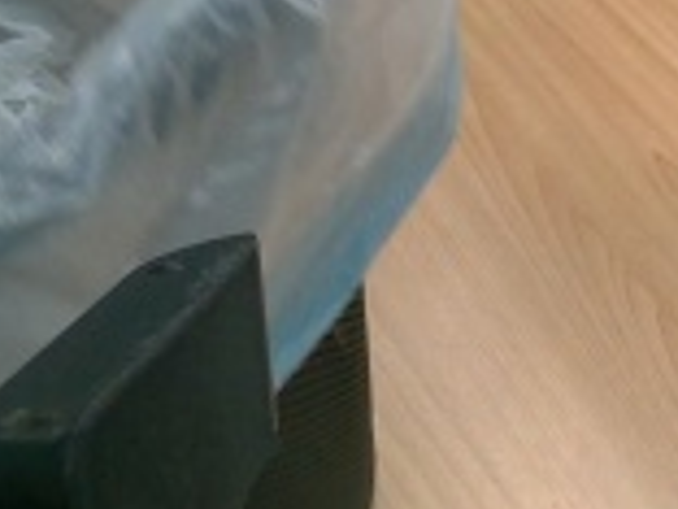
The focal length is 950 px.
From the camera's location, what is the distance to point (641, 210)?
421 mm

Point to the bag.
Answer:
[28,41]

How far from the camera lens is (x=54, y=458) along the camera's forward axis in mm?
68

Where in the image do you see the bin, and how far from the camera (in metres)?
[310,476], 0.285 metres

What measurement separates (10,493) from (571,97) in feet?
1.421

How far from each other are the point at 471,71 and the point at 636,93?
0.283 ft

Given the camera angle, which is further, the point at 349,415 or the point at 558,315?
the point at 558,315

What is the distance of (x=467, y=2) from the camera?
1.703 feet

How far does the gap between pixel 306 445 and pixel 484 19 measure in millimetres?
310

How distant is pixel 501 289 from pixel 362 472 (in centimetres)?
11.5

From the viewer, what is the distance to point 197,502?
84mm

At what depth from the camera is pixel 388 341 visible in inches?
15.72

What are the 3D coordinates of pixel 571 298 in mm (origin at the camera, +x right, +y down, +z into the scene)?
(100, 19, 399)

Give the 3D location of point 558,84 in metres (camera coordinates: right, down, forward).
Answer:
(0.113, -0.088, 0.474)

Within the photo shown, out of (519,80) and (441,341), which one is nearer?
(441,341)

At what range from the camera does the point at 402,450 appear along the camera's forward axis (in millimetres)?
370

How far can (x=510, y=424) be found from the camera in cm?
36.9

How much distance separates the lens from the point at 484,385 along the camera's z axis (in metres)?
0.381
